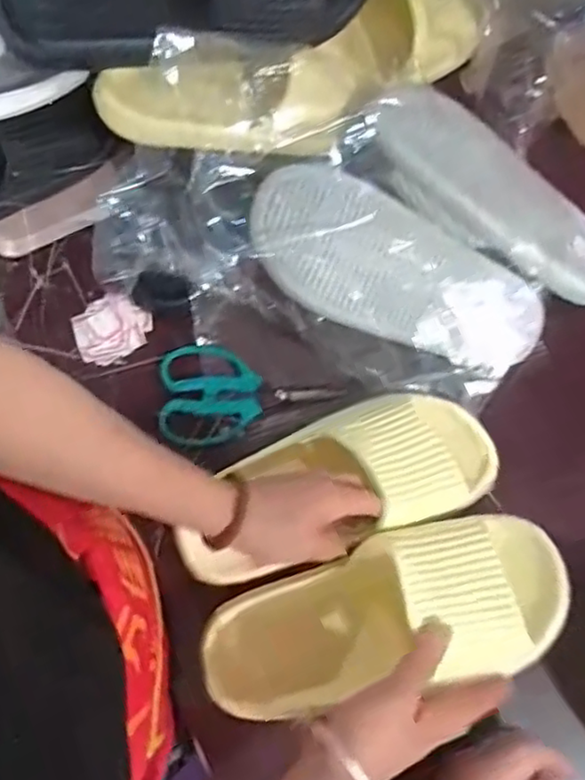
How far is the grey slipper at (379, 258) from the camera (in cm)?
51.9
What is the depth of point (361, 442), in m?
0.46
